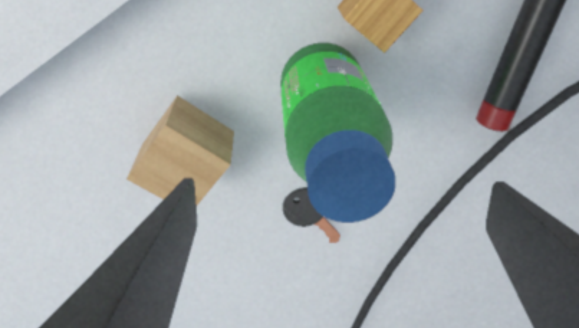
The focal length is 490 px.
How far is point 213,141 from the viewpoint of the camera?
0.236 m

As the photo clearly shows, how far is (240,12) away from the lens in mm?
229

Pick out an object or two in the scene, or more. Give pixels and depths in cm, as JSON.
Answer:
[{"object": "marker", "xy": [540, 9], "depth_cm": 21.8}, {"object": "block", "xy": [378, 9], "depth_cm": 20.6}, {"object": "bottle", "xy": [336, 133], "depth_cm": 16.8}, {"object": "cube", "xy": [183, 151], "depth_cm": 22.6}, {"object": "key", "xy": [306, 213], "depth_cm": 28.6}]

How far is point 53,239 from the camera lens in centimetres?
29.0

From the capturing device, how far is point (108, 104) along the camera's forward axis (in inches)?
9.80

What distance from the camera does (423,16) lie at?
23.4 centimetres
